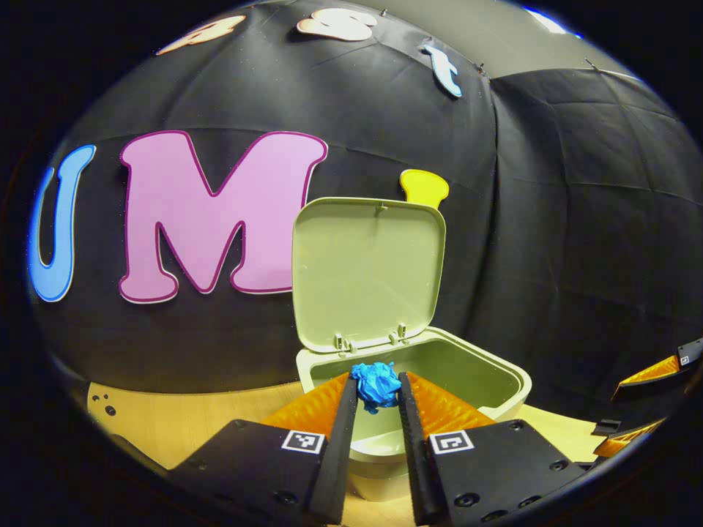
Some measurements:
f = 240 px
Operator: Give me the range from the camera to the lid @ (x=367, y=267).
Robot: approx. 0.262 m
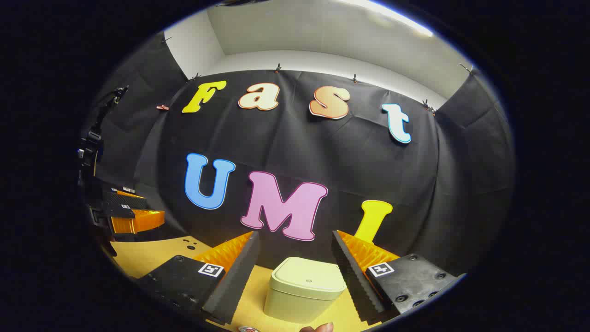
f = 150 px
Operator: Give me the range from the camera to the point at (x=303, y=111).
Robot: approx. 0.674 m
